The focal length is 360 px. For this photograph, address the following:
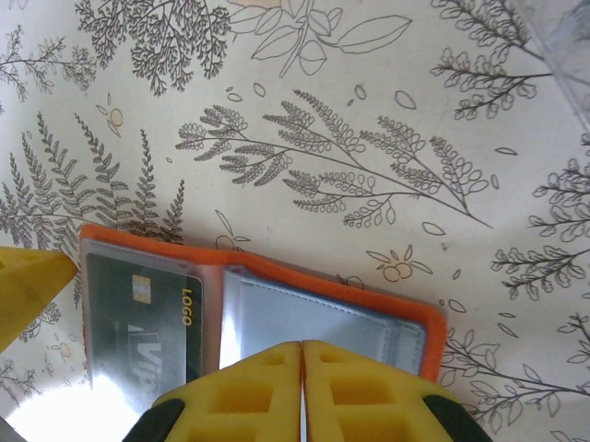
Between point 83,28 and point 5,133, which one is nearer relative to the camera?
point 83,28

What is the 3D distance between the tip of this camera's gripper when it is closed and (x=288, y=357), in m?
0.015

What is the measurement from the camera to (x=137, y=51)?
5.51 inches

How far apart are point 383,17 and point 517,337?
0.314 ft

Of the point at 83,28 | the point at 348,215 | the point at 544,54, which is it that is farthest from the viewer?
the point at 83,28

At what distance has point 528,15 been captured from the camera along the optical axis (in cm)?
8.4

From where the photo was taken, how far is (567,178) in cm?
8.6

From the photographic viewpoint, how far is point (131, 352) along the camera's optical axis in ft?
0.497

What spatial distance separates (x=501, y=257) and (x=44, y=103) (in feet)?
0.672

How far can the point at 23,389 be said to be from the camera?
0.243 meters

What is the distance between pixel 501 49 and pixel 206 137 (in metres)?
0.096

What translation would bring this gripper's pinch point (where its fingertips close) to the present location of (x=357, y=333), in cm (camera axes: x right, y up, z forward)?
(1.7, 0.1, 1.7)

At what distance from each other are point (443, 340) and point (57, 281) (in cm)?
16.7

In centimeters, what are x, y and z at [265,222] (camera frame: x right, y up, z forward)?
(-1.2, -0.1, 12.8)

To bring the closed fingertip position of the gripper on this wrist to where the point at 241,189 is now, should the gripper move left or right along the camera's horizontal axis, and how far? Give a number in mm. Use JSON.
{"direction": "left", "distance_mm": 21}

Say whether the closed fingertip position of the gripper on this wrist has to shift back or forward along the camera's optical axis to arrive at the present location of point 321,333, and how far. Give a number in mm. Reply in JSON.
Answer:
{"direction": "forward", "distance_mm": 23}

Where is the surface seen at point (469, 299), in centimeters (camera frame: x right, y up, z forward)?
(4.9, -2.3, 10.2)

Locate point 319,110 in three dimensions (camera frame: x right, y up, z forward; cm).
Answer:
(0.7, 3.4, 11.1)

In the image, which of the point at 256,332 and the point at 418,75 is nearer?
the point at 418,75

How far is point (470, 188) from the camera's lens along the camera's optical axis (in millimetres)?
96

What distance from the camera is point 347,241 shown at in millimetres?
116

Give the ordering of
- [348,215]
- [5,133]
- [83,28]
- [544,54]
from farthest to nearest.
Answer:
1. [5,133]
2. [83,28]
3. [348,215]
4. [544,54]

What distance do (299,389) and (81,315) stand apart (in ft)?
0.571

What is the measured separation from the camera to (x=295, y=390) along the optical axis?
0.066 m

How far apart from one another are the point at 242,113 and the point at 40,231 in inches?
5.86

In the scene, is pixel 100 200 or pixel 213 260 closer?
pixel 213 260

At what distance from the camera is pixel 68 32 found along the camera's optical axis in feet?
0.510
